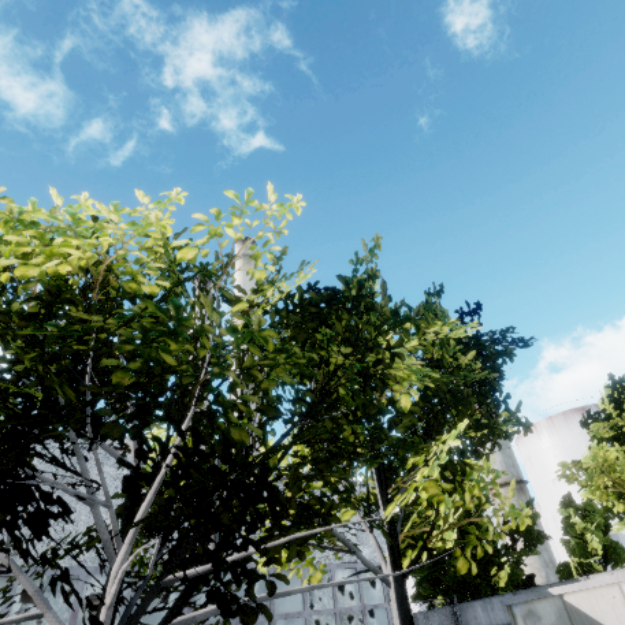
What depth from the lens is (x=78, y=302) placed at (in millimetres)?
4530

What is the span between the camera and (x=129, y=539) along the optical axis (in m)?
4.85

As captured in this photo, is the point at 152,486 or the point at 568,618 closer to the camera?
the point at 152,486

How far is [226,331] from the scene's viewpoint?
420 cm

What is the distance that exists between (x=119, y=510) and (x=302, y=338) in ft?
14.5

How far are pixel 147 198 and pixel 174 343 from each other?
5.24ft

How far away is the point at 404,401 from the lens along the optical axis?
7631mm

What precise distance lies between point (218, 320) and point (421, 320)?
2161 mm

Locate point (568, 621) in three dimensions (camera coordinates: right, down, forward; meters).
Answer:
(7.49, 8.90, 13.30)

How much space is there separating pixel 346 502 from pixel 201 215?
3815mm

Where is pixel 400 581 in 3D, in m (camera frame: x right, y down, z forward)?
(1.72, 5.09, 8.87)

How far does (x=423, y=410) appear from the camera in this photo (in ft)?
32.3

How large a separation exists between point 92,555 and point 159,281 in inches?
365

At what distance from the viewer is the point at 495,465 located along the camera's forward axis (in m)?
63.9

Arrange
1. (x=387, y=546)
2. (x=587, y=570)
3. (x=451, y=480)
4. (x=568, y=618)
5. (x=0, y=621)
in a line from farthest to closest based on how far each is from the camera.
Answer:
(x=587, y=570)
(x=568, y=618)
(x=451, y=480)
(x=387, y=546)
(x=0, y=621)

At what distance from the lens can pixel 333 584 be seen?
19.0ft

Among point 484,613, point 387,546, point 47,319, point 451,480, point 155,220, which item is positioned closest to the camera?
point 155,220

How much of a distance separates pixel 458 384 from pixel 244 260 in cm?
3113

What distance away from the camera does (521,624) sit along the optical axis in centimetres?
1417

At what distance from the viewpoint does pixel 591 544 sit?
2338cm

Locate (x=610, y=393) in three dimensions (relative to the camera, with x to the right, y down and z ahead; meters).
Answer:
(9.31, 2.47, 13.39)

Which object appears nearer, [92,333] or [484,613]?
[92,333]

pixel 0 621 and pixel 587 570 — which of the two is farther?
pixel 587 570
